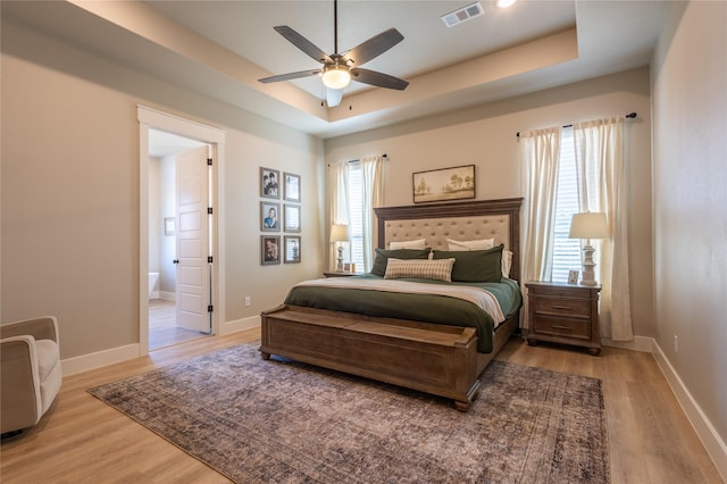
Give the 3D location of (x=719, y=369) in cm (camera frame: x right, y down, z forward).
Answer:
(181, 65, 169)

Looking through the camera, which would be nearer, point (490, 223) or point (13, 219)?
point (13, 219)

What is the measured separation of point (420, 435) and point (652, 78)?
4.03 metres

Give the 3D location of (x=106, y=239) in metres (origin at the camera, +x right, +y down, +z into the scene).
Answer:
(-2.48, -0.03, 3.21)

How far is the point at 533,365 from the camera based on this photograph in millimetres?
3072

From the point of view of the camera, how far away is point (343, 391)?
2564mm

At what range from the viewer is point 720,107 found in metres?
1.67

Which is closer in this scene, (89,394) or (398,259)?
(89,394)

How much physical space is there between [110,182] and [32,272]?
1001 millimetres

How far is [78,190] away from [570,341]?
196 inches

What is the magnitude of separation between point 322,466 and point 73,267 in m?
2.88

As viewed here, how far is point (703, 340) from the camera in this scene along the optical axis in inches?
75.7

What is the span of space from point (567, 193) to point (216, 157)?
4315 millimetres

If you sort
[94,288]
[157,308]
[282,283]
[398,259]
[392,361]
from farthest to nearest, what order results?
[157,308]
[282,283]
[398,259]
[94,288]
[392,361]

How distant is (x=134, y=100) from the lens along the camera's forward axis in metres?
3.43

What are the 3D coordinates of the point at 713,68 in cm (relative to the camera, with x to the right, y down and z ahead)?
(183, -91, 174)

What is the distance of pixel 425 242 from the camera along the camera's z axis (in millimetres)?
4719

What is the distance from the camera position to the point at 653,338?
3.40 metres

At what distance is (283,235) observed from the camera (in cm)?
517

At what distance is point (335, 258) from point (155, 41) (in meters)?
3.60

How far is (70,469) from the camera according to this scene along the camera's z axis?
1706 millimetres

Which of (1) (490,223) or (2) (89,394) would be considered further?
(1) (490,223)

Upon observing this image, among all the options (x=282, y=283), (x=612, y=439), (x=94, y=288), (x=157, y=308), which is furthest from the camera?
(x=157, y=308)
